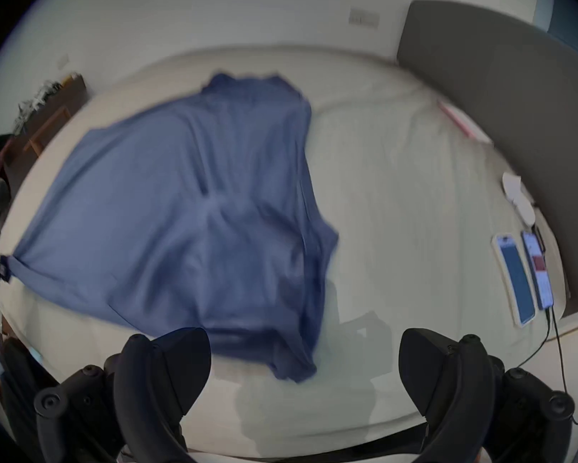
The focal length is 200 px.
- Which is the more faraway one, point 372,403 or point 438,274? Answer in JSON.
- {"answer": "point 438,274"}
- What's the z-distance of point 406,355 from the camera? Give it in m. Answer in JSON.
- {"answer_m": 0.074}
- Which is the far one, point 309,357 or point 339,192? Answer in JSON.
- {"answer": "point 339,192"}
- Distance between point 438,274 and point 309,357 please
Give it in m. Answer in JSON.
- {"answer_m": 0.171}
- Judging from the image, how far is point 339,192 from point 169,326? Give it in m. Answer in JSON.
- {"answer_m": 0.244}
